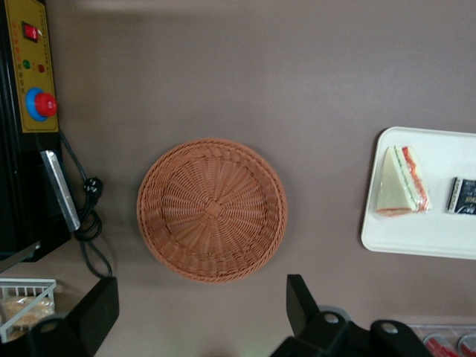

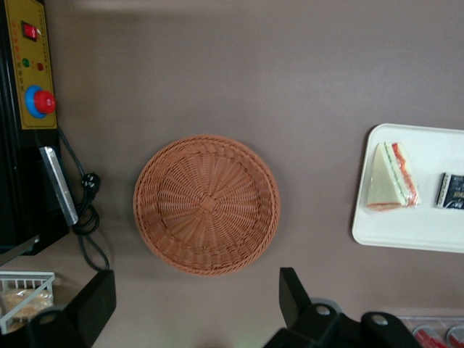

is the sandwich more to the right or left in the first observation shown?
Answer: right
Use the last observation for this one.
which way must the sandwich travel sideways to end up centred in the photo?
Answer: left
